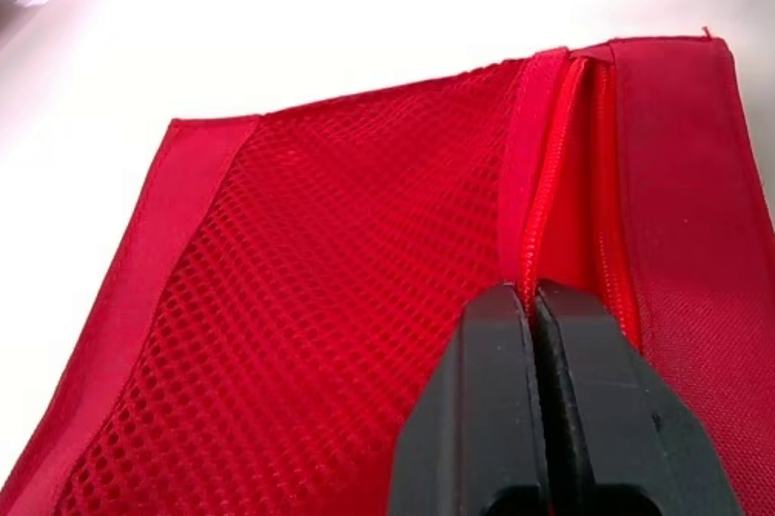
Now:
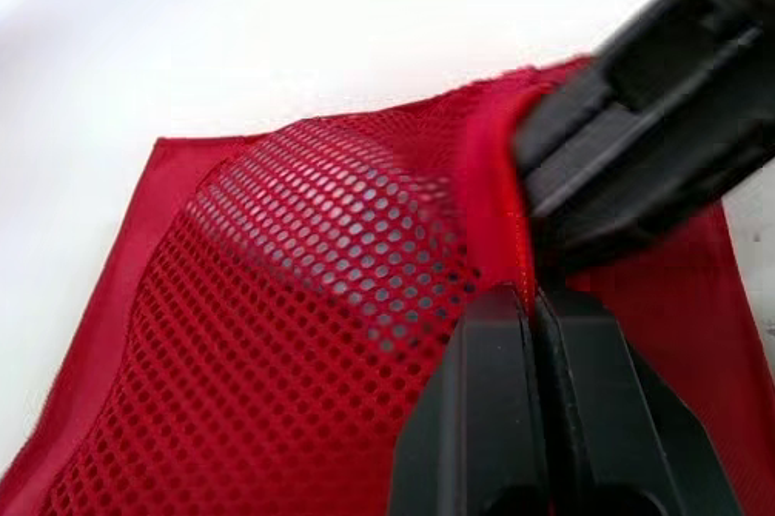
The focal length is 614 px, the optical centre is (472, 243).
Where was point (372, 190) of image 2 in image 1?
moved
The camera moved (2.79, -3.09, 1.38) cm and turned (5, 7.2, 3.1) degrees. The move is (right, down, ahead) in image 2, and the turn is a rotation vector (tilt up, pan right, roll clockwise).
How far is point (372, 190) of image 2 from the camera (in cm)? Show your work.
In image 1: it moved, so can't triangulate
Estimated depth ~ 13.6 cm
